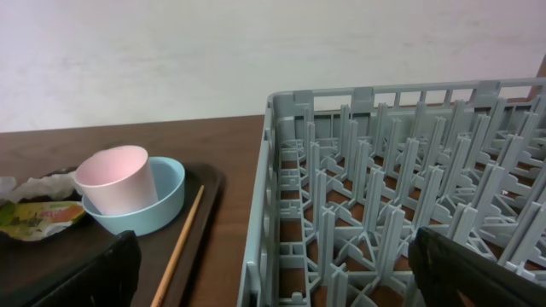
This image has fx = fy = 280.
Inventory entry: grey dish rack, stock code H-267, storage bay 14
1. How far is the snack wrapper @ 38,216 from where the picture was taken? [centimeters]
34.3 centimeters
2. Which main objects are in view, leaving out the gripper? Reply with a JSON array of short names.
["pink cup", "light blue bowl", "grey rack", "thin wooden stick", "dark tray", "green and yellow wrapper", "brown table"]
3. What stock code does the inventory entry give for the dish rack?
The stock code for the dish rack is H-267.
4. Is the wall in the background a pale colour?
Yes, it is pale
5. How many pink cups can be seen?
One pink cup
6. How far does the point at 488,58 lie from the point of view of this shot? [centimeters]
54.5 centimeters
